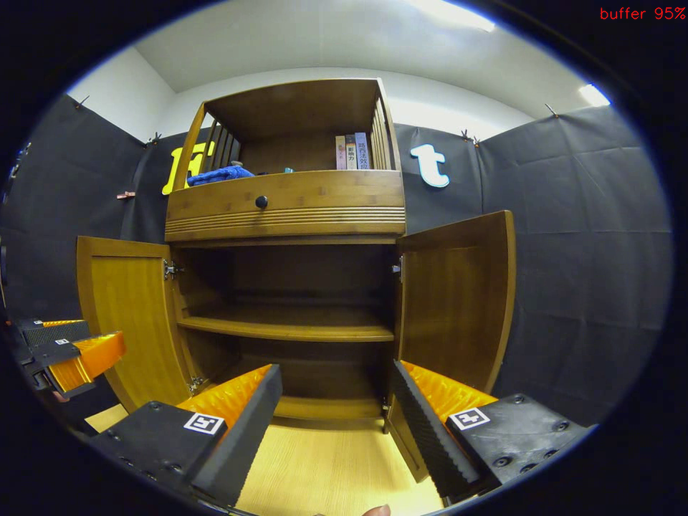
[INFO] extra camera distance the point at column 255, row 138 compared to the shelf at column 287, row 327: 30.3 cm
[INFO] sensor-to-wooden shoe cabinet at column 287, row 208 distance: 43.0 cm
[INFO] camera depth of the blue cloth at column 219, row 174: 47.2 cm
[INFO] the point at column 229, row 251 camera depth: 80.0 cm
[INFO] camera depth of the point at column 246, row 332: 45.3 cm
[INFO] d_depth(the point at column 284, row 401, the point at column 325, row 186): 9.4 cm
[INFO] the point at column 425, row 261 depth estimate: 32.8 cm
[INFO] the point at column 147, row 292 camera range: 36.5 cm
